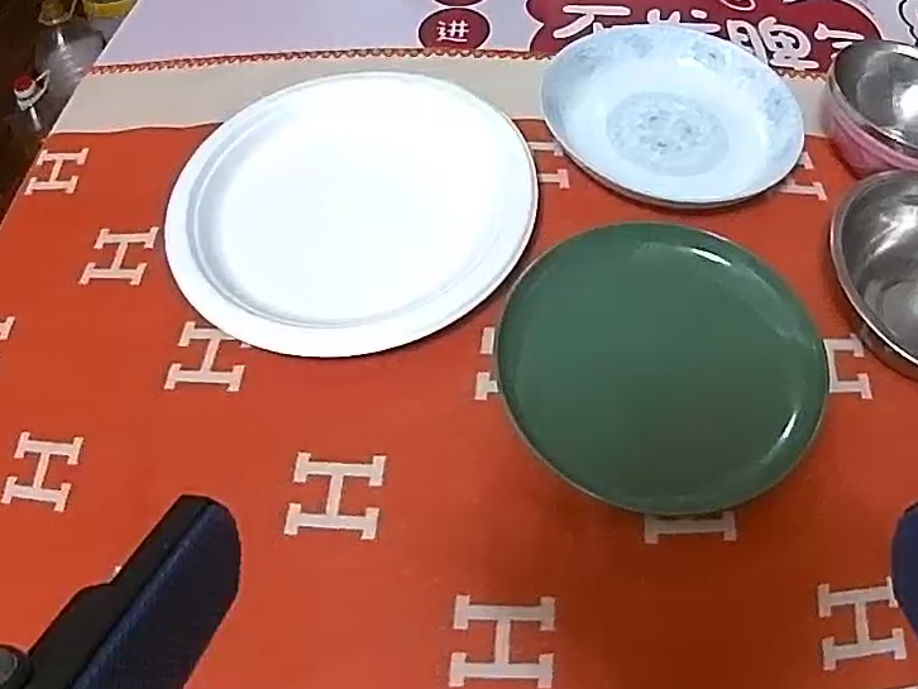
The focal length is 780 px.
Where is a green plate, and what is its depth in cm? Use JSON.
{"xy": [661, 365], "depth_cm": 41.1}
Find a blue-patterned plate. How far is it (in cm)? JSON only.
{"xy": [672, 129], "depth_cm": 52.1}
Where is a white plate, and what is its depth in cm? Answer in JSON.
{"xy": [350, 211], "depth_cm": 46.4}
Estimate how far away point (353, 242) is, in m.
0.45
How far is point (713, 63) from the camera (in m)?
0.55
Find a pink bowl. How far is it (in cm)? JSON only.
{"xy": [912, 109], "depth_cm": 50.3}
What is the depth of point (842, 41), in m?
0.62
